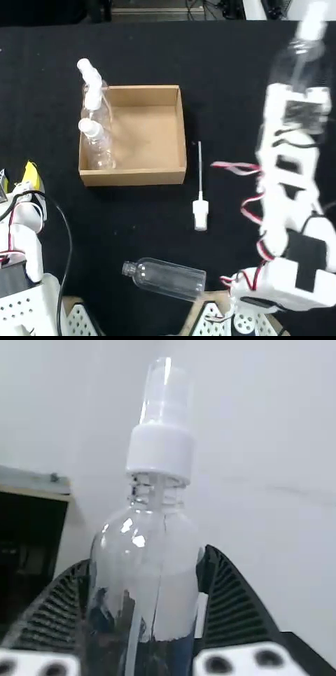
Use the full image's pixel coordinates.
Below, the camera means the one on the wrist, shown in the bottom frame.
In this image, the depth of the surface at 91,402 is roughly 175.9cm.
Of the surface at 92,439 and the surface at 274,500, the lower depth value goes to the surface at 274,500.
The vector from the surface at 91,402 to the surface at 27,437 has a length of 41.5cm.
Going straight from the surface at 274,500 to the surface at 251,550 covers 11.8cm.
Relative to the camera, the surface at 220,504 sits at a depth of 83.3cm.
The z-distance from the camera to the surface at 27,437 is 176.9cm.
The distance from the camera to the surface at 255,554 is 67.2cm.
